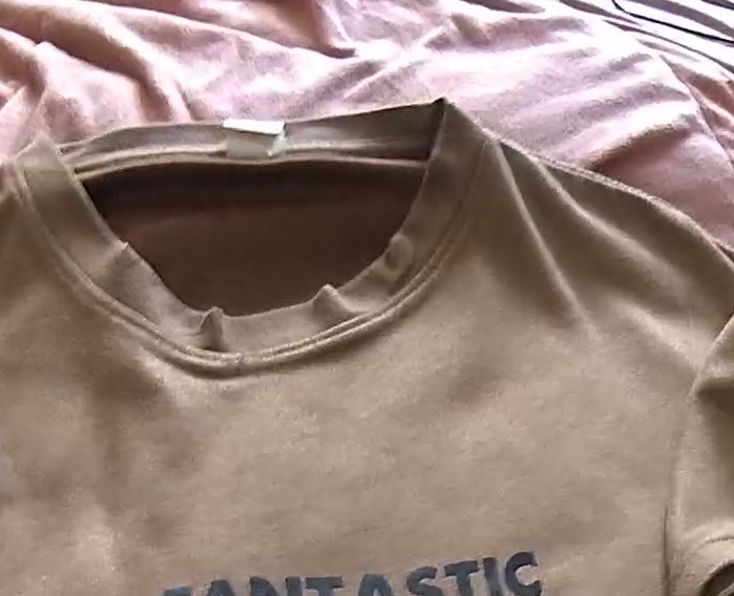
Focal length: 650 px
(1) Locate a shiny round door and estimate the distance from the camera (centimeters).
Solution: shiny round door not found
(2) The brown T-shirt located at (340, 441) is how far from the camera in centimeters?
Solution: roughly 20.4 centimetres
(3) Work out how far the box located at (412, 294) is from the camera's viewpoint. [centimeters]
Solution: no box in view
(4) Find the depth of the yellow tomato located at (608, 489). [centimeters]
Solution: not found
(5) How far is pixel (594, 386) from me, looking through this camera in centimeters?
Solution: roughly 22.8 centimetres
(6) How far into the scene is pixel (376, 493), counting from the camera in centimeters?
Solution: roughly 19.2 centimetres
